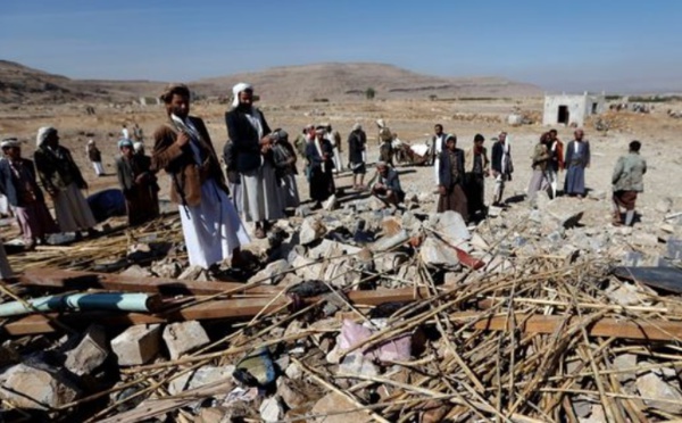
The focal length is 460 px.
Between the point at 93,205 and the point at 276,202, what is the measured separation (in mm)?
4572

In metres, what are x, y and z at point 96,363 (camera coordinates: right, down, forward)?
(-1.54, 0.95, 2.86)

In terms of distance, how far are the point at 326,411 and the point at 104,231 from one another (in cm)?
583

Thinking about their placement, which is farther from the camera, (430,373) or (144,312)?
(144,312)

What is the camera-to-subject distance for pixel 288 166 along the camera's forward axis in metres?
6.86

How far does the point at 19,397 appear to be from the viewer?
2.50 meters

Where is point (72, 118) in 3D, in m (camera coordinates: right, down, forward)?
(-20.50, -7.06, 34.72)

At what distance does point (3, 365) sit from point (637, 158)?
8339 millimetres

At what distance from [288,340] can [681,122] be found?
113 ft

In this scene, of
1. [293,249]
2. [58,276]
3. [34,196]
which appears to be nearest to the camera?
[58,276]

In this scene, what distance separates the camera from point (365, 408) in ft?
7.29

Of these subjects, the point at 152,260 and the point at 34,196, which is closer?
the point at 152,260

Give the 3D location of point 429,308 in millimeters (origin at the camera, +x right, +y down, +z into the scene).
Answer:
(591, 652, 3053)

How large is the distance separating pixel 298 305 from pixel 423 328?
857mm

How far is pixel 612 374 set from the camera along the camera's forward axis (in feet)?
8.00

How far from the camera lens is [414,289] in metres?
3.23

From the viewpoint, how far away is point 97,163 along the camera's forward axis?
15.2 m

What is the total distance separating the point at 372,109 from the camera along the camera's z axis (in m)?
48.6

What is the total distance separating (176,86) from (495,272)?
2888mm

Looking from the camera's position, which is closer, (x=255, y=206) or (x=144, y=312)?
(x=144, y=312)

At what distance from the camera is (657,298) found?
118 inches

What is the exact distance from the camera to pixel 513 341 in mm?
2523

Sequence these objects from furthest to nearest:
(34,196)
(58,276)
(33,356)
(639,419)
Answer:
(34,196) → (58,276) → (33,356) → (639,419)
